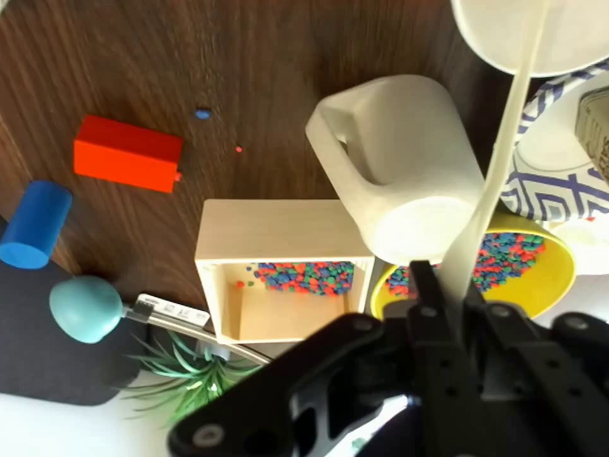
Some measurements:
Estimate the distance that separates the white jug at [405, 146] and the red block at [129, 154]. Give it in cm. The actual distance between the white jug at [405, 146] and the red block at [129, 154] is close to 18.1 centimetres.
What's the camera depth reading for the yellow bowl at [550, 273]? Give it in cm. By my estimate, the yellow bowl at [550, 273] is 44.4 centimetres from the camera.
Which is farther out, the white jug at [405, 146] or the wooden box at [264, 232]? Of the white jug at [405, 146] and the wooden box at [264, 232], the more remote from the camera is the wooden box.
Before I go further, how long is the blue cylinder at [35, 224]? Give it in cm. The maximum extent of the blue cylinder at [35, 224] is roughly 6.8 centimetres.
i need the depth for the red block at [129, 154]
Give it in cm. The z-distance from the camera to the red block at [129, 154] is 30.5 centimetres.
